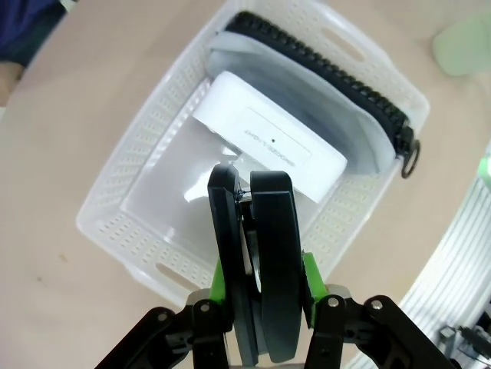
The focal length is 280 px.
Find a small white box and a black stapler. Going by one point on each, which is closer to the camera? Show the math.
Small white box: at (270, 146), depth ≈ 21.9 cm
Black stapler: at (255, 253), depth ≈ 12.7 cm
Comparison: 12.7 < 21.9
Closer: black stapler
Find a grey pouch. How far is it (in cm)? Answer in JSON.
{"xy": [350, 126], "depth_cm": 21.7}
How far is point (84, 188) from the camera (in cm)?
27.8
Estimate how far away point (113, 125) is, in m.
0.276
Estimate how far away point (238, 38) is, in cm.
19.3
